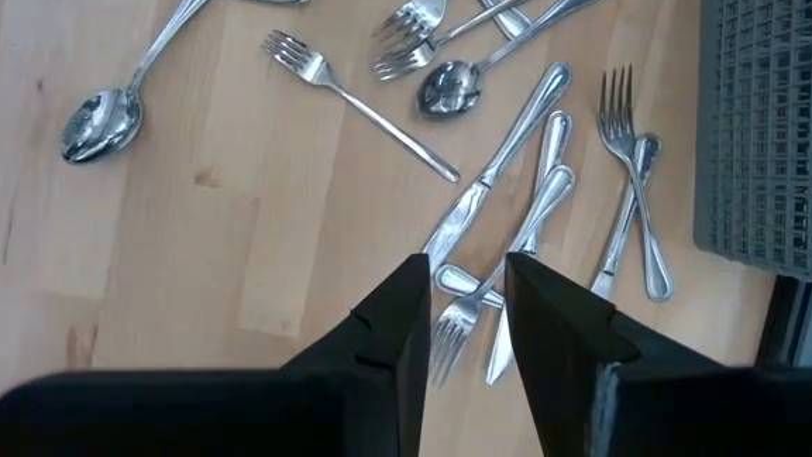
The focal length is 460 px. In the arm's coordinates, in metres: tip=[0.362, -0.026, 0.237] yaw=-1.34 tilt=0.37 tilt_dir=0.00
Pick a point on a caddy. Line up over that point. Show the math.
Caddy: at (794, 106)
Going straight down, the gripper lands at: (410, 225)
Error right in the picture ~ 0.232 m
Error up in the picture ~ 0.078 m
Picture right, in the arm's axes = (cos(yaw), sin(yaw)) = (cos(-1.34), sin(-1.34)) = (0.229, -0.973)
Picture up, in the arm's axes = (-sin(yaw), cos(yaw)) = (0.973, 0.229)
Move = error right * picture right + error up * picture up = 0.232 * (0.229, -0.973) + 0.078 * (0.973, 0.229) = (0.129, -0.208) m
Target = tip + move = (0.362, -0.026) + (0.129, -0.208) = (0.491, -0.234) m
Distance to move = sqrt(0.129**2 + (-0.208)**2) = 0.245 m
Already lined up (within 0.02 m)? 0.245 >= 0.02, so no
